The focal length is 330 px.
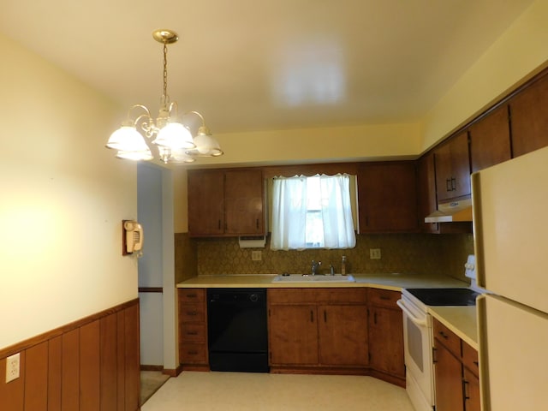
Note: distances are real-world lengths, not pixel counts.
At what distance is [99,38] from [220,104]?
1.08 metres

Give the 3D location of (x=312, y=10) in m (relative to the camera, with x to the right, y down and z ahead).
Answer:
(0.18, -0.92, 1.53)

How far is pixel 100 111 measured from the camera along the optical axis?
236cm

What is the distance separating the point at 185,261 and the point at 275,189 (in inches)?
53.3

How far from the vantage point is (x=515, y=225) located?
3.34ft

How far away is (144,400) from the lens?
295 centimetres

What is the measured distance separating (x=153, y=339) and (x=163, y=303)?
0.43 metres

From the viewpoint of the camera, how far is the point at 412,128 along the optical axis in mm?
3359

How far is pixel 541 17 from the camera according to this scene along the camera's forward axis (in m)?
1.44

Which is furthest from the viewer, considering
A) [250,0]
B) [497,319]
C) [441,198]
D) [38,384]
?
[441,198]

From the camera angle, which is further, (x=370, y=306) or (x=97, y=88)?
(x=370, y=306)

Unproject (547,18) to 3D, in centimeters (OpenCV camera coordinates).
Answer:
(118, -81, 140)

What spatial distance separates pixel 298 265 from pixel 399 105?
2122 mm

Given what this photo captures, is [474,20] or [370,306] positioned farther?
[370,306]

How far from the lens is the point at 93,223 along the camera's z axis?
223cm

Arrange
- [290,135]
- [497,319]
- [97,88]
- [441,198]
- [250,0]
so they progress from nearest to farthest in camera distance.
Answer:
[497,319] < [250,0] < [97,88] < [441,198] < [290,135]

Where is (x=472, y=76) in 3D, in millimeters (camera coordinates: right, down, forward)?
(1291, -840, 2119)

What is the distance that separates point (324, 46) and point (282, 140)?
5.53ft

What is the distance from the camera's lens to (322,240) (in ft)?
12.8

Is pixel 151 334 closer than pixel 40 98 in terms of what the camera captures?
No

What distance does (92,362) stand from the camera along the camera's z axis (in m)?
2.12

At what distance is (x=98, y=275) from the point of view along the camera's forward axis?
7.34 ft

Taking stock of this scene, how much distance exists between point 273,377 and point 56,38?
330cm
